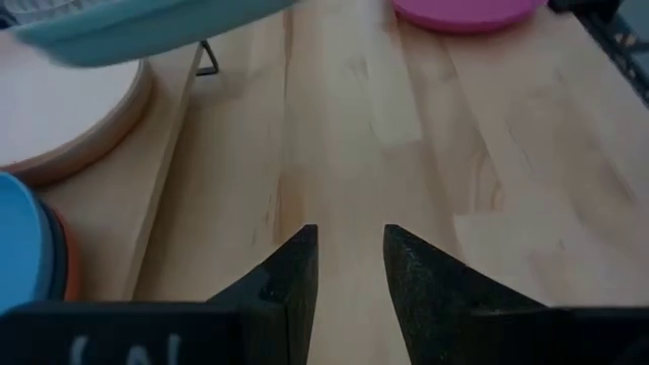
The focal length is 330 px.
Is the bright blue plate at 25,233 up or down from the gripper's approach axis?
down
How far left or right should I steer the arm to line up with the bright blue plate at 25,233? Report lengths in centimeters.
19.7 left
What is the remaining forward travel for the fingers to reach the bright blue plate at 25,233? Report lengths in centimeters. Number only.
8.1
